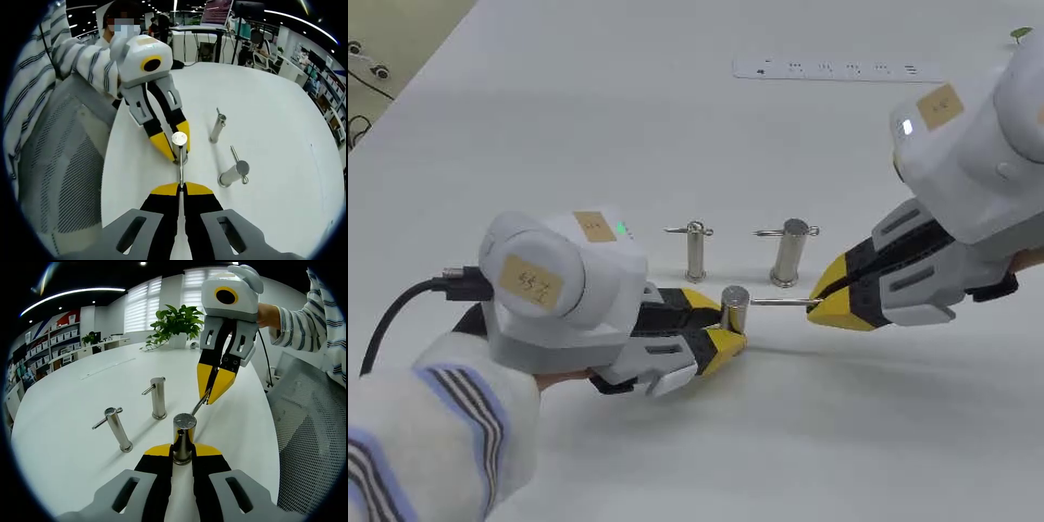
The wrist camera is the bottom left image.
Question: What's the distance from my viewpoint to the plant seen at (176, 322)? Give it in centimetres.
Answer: Around 68.8 centimetres.

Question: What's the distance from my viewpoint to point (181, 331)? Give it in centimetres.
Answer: Around 73.0 centimetres.

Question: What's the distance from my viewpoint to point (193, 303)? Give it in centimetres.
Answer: Around 198.5 centimetres.

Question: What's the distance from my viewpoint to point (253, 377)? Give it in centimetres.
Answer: Around 41.4 centimetres.

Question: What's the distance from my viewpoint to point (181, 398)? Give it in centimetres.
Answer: Around 24.2 centimetres.

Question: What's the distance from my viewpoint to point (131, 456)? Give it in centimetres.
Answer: Around 12.0 centimetres.

